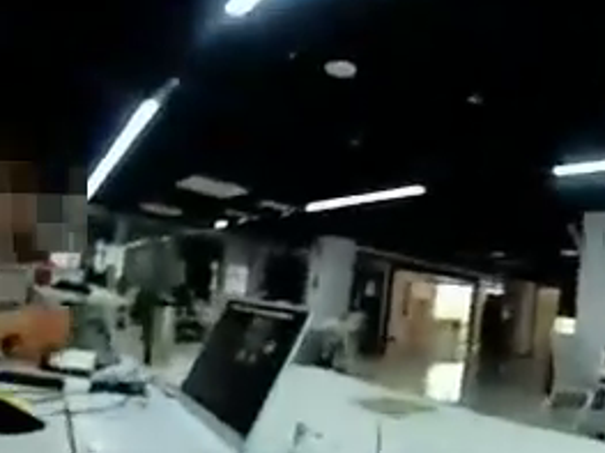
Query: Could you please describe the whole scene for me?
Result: This is a blurry, tilted view of a large indoor space with a dark ceiling and long, bright light fixtures. In the foreground, a device with a dark screen that looks like an open laptop stands on a white tabletop, with cables and small items to the left. Farther back there are pale columns and a brightly lit doorway or glass-fronted area on the right.
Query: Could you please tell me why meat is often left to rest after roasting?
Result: Resting helps the meat hold on to its juices when it is sliced.
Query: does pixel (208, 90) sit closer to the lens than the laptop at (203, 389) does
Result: No.
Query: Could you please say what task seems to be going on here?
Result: No clear task is visible.
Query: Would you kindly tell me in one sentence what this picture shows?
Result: It shows a blurry indoor workspace with a dark-screened, laptop-like device on a white table beneath a dark ceiling with strip lights.
